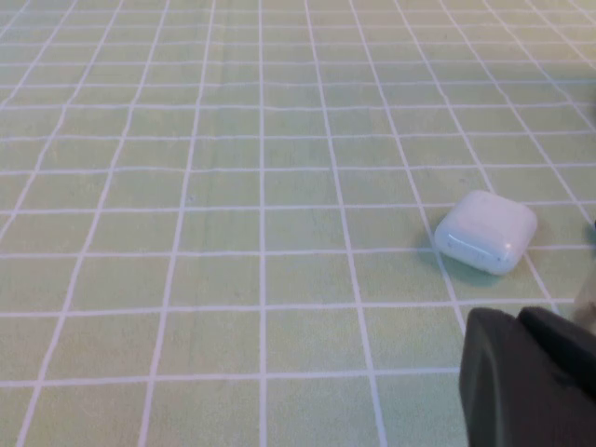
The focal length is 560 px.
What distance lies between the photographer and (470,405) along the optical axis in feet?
0.36

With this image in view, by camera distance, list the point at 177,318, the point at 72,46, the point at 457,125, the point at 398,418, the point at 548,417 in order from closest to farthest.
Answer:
the point at 548,417 → the point at 398,418 → the point at 177,318 → the point at 457,125 → the point at 72,46

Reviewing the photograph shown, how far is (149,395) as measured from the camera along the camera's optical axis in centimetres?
24.2

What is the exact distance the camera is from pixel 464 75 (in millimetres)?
467

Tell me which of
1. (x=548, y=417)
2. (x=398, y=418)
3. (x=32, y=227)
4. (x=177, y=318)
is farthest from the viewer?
(x=32, y=227)

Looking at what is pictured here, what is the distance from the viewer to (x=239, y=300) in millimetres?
283

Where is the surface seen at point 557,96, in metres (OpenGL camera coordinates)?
(0.205, 0.105, -0.442)

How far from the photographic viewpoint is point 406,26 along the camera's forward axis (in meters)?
0.54

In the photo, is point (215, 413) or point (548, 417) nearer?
point (548, 417)

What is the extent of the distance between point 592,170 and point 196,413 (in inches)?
11.55

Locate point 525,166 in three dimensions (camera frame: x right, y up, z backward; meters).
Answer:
(0.152, 0.043, -0.372)

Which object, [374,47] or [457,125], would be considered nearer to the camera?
[457,125]

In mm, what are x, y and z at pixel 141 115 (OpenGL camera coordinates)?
(-112, 85, -414)

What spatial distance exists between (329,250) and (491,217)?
8.8 cm

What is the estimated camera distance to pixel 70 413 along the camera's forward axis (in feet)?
0.77

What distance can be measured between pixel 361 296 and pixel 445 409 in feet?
0.23

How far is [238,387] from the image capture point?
0.24 m

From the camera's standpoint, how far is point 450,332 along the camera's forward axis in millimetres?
269

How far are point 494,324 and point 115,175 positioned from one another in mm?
303

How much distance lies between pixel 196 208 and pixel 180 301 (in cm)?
7.3

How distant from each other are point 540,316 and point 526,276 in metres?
0.21

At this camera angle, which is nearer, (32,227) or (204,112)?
(32,227)

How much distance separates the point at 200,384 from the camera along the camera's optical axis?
0.809ft
